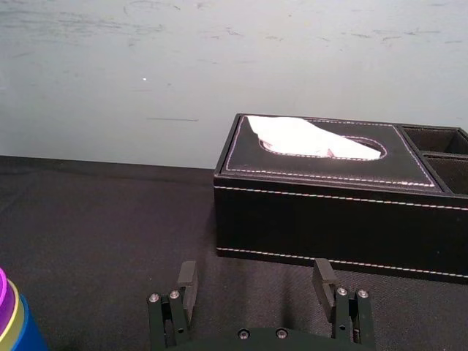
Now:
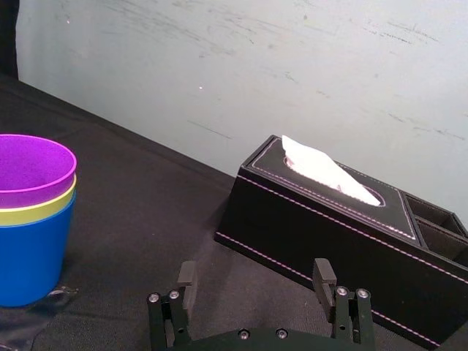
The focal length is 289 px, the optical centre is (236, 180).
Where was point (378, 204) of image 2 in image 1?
[379, 155]
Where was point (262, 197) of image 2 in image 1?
[250, 200]
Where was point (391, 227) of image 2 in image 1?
[404, 182]
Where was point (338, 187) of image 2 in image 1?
[329, 152]
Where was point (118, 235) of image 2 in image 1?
[113, 298]
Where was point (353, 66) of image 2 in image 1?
out of view
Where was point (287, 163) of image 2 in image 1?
[264, 146]
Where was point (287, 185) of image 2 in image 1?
[273, 178]
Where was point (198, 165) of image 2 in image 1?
[172, 171]
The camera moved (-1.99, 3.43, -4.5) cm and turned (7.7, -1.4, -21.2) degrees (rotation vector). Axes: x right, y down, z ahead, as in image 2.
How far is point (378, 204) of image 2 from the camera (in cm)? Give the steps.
In image 1: (379, 155)
Lens distortion: small
Corrected for the turn = (379, 155) rotated by (-7.7, 1.4, 21.2) degrees = (381, 249)
Parallax in y = 249 - 204 = 45 px
Pixels from centre = 249 - 180 = 69 px
Depth = (focal length · move down - pixels from centre · move ahead) / parallax = (289 · 3.43 - 69 · (-4.5)) / 45 = (991.27 - (-310.5)) / 45 = 1301.77 / 45 = 28.9 cm
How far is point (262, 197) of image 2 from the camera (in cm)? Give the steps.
In image 1: (250, 200)
Lens distortion: small
Corrected for the turn = (250, 200) rotated by (-7.7, 1.4, 21.2) degrees = (242, 244)
Parallax in y = 244 - 197 = 47 px
Pixels from centre = 244 - 180 = 64 px
Depth = (focal length · move down - pixels from centre · move ahead) / parallax = (289 · 3.43 - 64 · (-4.5)) / 47 = (991.27 - (-288)) / 47 = 1279.27 / 47 = 27.2 cm
